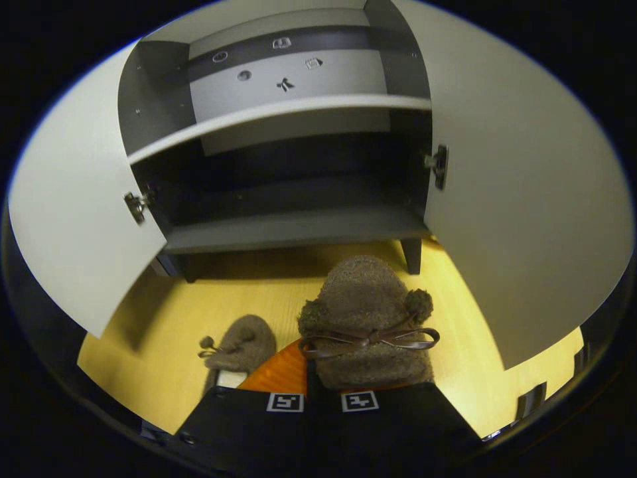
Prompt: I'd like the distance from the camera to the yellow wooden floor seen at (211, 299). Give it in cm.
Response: roughly 35.7 centimeters

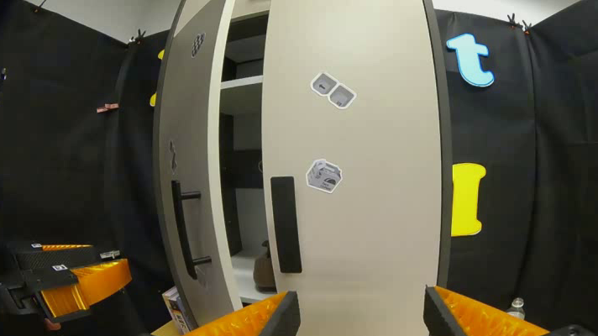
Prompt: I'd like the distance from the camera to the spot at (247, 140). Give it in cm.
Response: roughly 76.0 centimeters

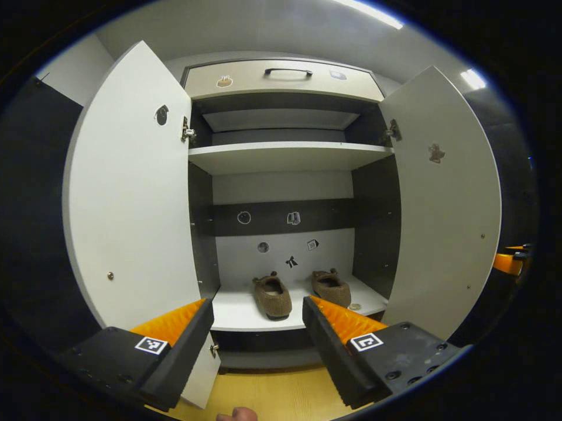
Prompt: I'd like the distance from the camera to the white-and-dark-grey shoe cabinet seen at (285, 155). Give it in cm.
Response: roughly 44.3 centimeters

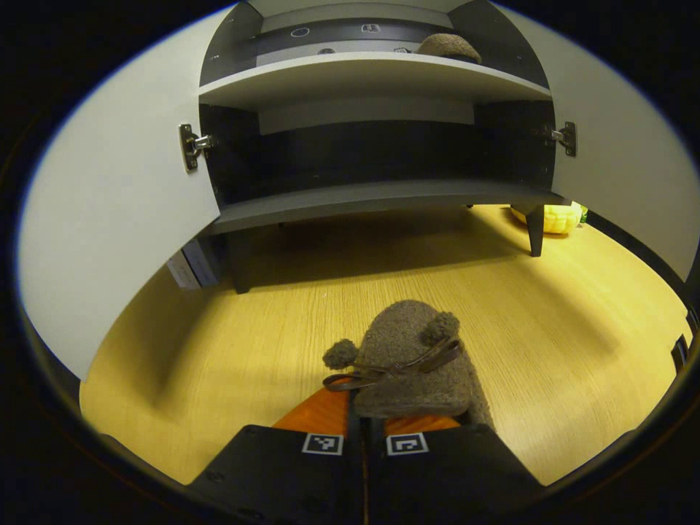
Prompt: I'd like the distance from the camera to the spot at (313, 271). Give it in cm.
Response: roughly 34.9 centimeters

